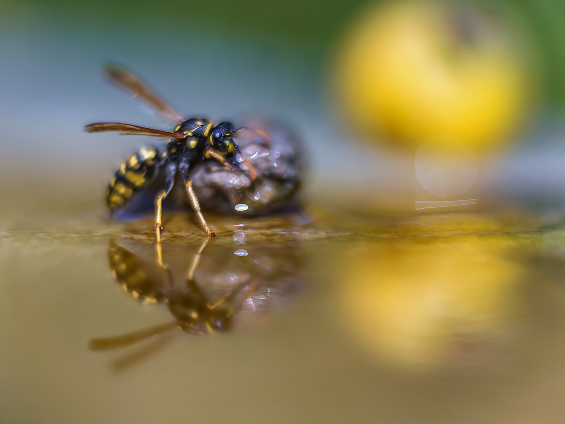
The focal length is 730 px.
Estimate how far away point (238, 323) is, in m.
0.034
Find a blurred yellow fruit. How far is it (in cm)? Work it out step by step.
Location: (435, 69)
Edge pixels: (334, 70), (531, 69)
Size in pixels = √((531 − 334)² + (70 − 69)²) = 197 px
True size ≈ 2.8 cm
Distance from the camera = focal length × true size ÷ size in pixels = 730 × 2.8 ÷ 197 = 10.4 cm
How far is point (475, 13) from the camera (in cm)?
10.5
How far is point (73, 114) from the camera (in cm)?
11.1
